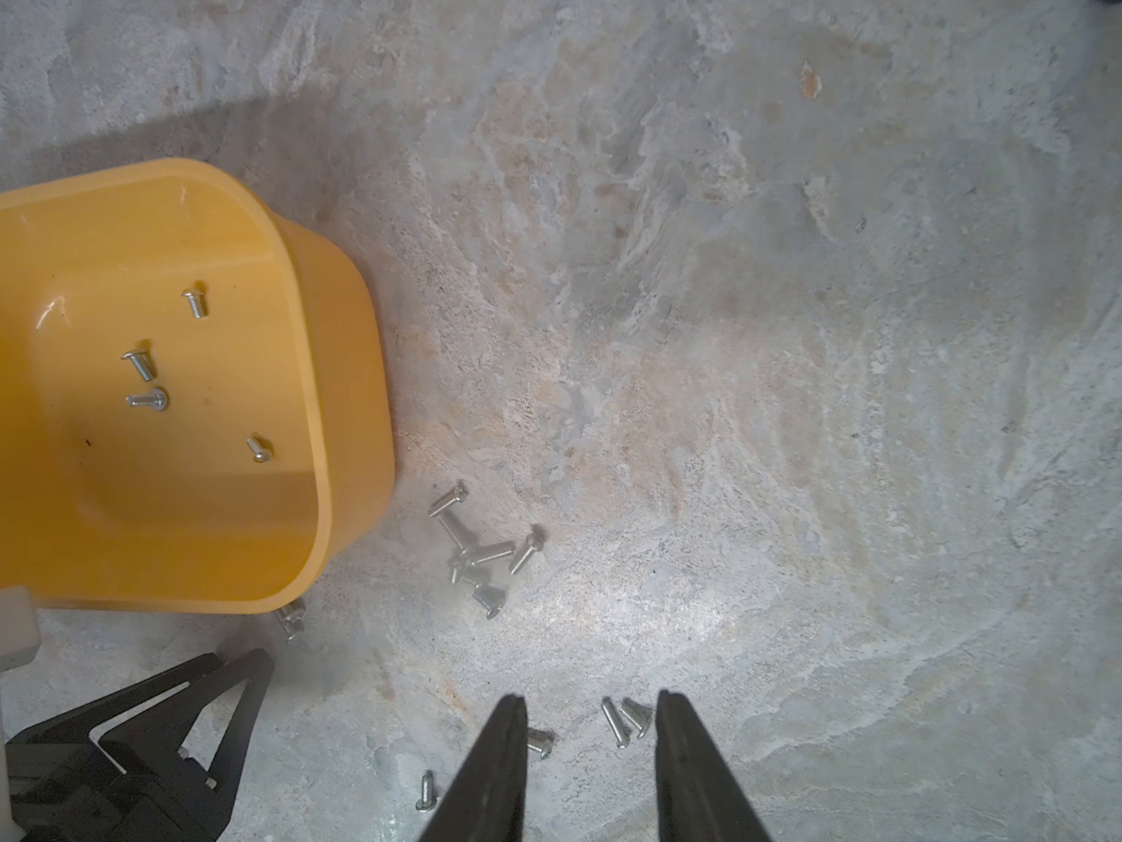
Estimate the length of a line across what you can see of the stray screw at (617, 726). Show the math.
Real span ≈ 2.6 cm
Edge pixels: (606, 697), (625, 745)
Span in pixels = √((625 - 606)² + (745 - 697)²) = 52 px
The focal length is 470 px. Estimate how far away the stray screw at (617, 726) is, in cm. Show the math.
Distance from the camera = focal length · real span / span in pixels = 470 · 2.6 / 52 = 23.5 cm
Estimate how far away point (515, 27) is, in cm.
20.3
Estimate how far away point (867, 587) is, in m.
0.212
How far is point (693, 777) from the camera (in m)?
0.070
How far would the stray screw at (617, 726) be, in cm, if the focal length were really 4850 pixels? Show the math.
Distance from the camera = focal length · real span / span in pixels = 4850 · 2.6 / 52 = 242.5 cm
